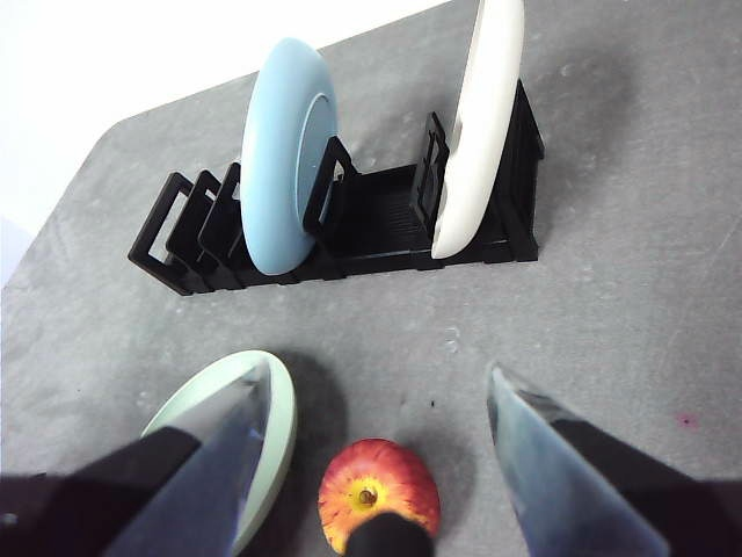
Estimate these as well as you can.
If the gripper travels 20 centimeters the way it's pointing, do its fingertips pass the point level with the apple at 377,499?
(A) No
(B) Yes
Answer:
(B)
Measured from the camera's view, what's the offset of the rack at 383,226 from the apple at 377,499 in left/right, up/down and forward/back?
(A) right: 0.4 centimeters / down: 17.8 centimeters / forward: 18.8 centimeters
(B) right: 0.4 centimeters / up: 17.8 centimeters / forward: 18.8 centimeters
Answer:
(B)
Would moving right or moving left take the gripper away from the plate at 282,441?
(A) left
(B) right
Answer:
(B)
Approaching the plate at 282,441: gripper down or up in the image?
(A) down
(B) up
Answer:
(A)
